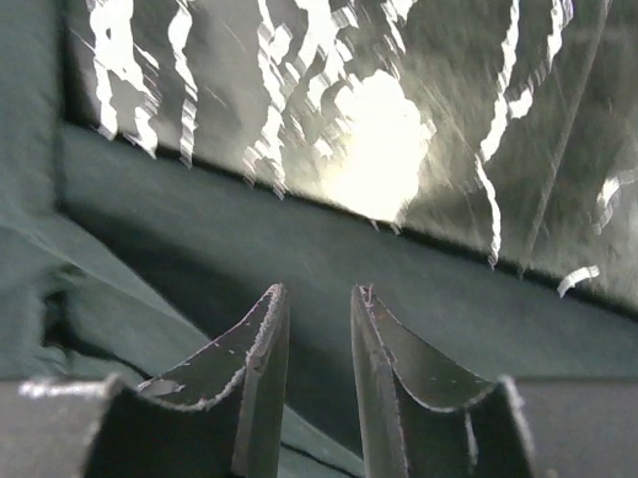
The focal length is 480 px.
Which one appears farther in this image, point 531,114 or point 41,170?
point 41,170

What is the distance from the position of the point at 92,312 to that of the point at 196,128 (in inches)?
5.65

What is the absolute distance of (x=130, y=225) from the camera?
0.24 meters

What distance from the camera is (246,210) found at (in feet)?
0.70

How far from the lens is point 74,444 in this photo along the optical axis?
0.03m

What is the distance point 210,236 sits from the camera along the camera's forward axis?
0.745 ft

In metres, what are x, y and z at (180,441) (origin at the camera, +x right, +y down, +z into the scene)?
(-0.014, 0.020, 0.048)

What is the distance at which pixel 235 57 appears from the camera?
0.640 ft

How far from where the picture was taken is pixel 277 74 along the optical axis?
0.620 ft

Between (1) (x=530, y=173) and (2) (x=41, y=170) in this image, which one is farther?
(2) (x=41, y=170)

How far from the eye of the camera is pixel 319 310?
21.2 centimetres

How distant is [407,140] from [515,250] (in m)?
0.05

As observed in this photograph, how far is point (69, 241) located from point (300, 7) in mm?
159

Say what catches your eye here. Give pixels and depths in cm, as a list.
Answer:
- fabric (172,216): 23.4 cm

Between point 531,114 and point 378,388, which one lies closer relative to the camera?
point 378,388

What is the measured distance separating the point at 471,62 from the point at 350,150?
53 millimetres

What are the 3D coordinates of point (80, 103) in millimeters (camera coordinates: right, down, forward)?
(-121, -68, 242)

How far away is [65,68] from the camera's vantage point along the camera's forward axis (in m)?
0.24
